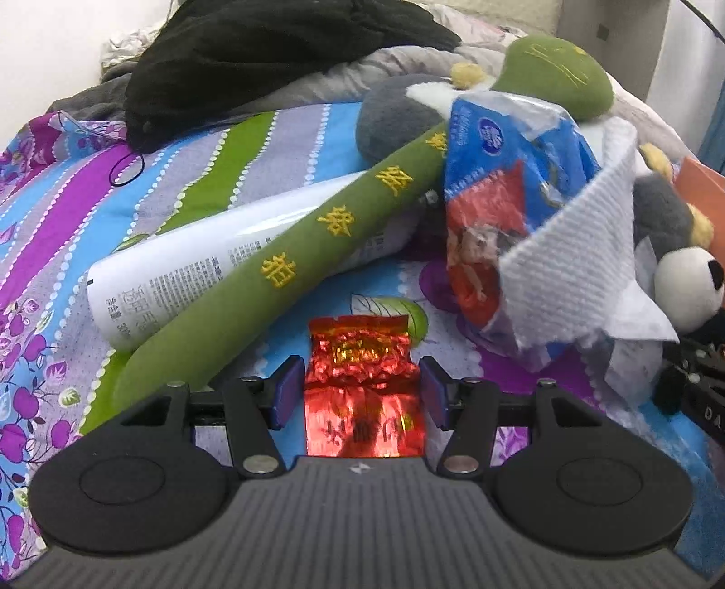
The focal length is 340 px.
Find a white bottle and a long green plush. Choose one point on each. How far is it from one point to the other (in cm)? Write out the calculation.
White bottle: pixel (190, 272), depth ≈ 16.0 cm
Long green plush: pixel (290, 254), depth ≈ 15.5 cm
Difference across the image ≈ 5.5 cm
Depth difference = 16.0 - 15.5 = 0.5 cm
Total distance = sqrt(difference across the image^2 + depth difference^2) = sqrt(5.5^2 + 0.5^2) = 5.5 cm
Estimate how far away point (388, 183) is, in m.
0.165
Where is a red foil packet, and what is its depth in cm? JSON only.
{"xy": [363, 363], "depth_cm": 16.1}
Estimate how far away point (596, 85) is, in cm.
18.6
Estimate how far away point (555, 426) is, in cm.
6.8
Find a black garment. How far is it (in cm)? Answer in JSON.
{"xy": [272, 59], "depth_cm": 33.3}
